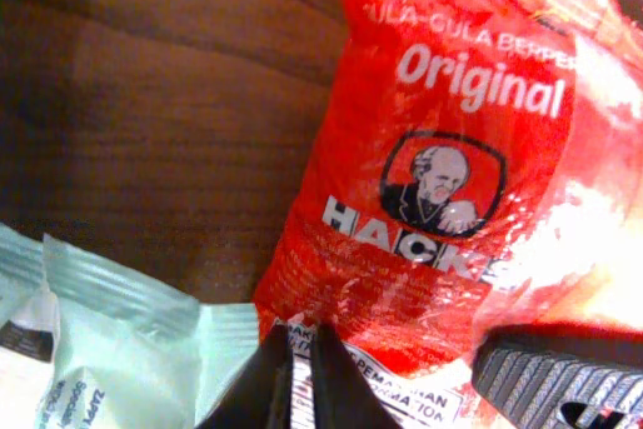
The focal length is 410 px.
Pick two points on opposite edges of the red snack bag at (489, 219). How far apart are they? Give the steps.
Real size ≈ 5.7 cm
Opposite edges: (308, 168), (603, 251)
Size in the image = √((603 − 308)² + (251 − 168)²) = 306 px
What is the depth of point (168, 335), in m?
0.076
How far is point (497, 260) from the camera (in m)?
0.072
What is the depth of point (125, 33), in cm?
8.2
